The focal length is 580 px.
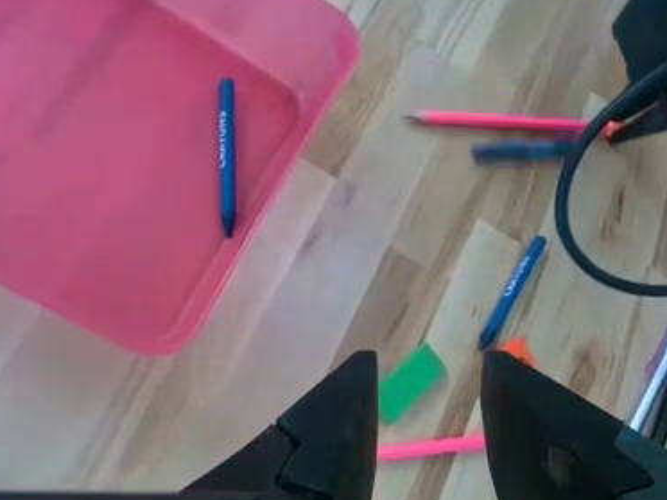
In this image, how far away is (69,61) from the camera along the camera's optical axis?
31.0 cm

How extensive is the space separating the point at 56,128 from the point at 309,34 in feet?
0.439

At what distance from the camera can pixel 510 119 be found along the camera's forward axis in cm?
38.3

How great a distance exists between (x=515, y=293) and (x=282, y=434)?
304mm

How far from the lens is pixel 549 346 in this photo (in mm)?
352

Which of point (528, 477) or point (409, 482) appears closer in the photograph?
point (528, 477)

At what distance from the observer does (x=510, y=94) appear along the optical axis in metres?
0.395

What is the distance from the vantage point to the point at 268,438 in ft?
0.233

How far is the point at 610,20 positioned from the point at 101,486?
46.9 centimetres

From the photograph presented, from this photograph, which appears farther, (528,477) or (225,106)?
(225,106)

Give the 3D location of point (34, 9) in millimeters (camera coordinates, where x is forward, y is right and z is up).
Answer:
(312, -149, 121)

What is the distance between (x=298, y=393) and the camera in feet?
0.988

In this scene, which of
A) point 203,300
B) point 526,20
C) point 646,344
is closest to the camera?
point 203,300

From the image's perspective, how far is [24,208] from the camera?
0.286 meters

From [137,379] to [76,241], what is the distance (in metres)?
0.072

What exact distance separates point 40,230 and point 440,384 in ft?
0.719

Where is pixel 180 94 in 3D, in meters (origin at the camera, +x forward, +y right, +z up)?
(0.325, -0.081, 0.083)

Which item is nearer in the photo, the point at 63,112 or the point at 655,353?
the point at 63,112

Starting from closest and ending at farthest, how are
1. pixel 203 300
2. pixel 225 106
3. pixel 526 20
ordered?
pixel 203 300 → pixel 225 106 → pixel 526 20

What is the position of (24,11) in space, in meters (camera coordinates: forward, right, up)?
(0.310, -0.154, 0.119)

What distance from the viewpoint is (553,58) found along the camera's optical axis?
1.364 ft

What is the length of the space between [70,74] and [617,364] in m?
0.363

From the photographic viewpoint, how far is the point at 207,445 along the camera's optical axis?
282 mm
